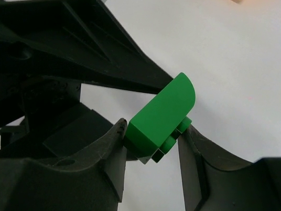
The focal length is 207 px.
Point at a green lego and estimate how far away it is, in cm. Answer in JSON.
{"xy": [161, 116], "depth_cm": 10.5}
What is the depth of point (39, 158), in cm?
14.3
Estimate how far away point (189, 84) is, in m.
0.120
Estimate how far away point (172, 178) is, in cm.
36.5
